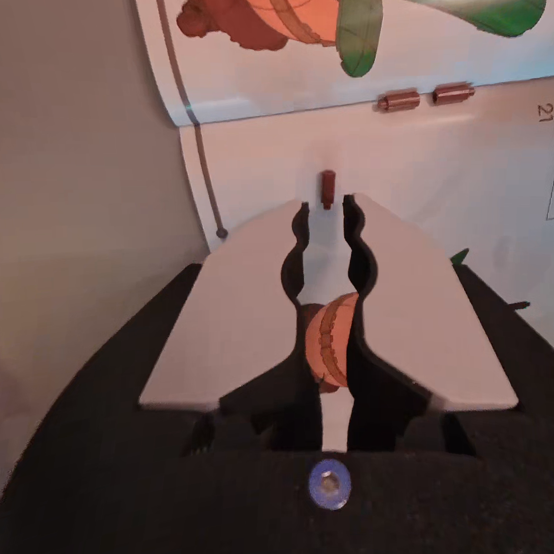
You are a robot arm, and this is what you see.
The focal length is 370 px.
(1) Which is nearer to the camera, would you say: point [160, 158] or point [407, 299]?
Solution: point [407, 299]
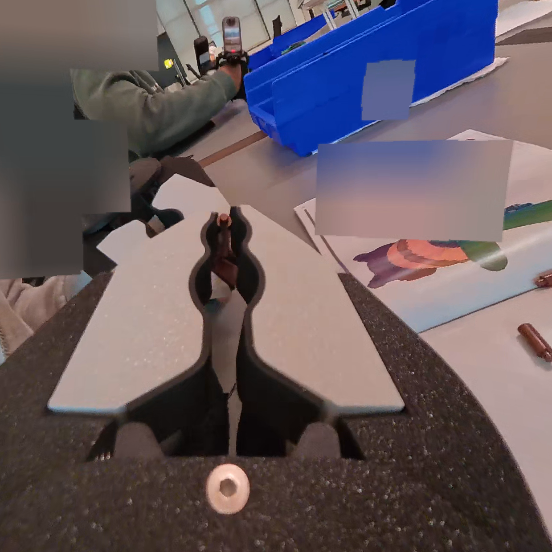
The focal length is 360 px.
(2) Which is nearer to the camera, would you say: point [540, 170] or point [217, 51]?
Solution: point [540, 170]
